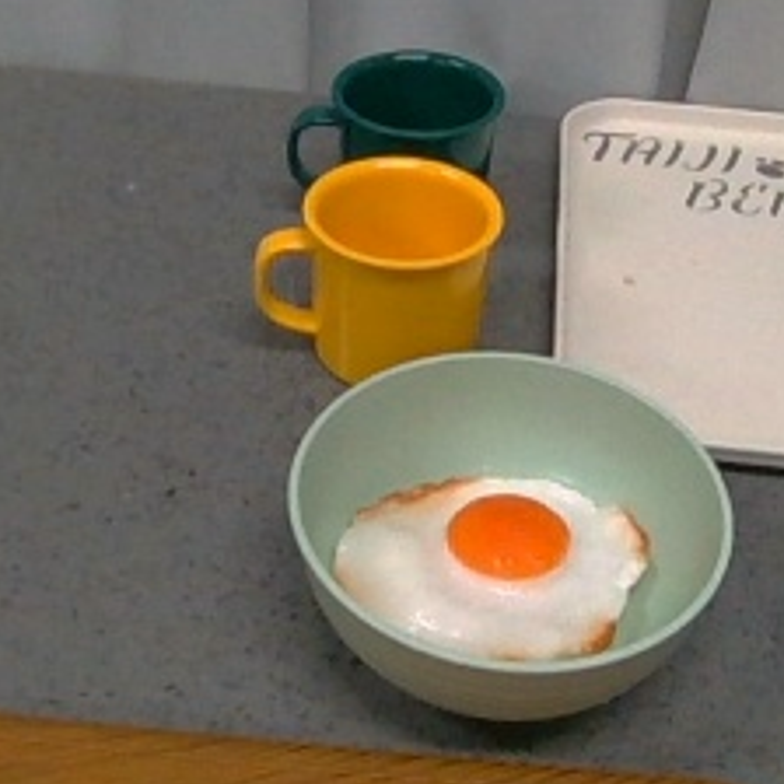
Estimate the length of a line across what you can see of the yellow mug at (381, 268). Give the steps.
Actual span ~ 8.6 cm
Edges: (265, 242), (484, 291)
Span in pixels = sqrt((484 - 265)**2 + (291 - 242)**2) = 224 px
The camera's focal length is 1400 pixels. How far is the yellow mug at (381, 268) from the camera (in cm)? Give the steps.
Depth = focal length * actual span / span in pixels = 1400 * 8.6 / 224 = 53.8 cm
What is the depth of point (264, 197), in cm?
67.5
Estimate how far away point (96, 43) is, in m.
0.766
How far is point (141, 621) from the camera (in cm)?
44.9
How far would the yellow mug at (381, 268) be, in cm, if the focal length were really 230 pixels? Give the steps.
Depth = focal length * actual span / span in pixels = 230 * 8.6 / 224 = 8.8 cm
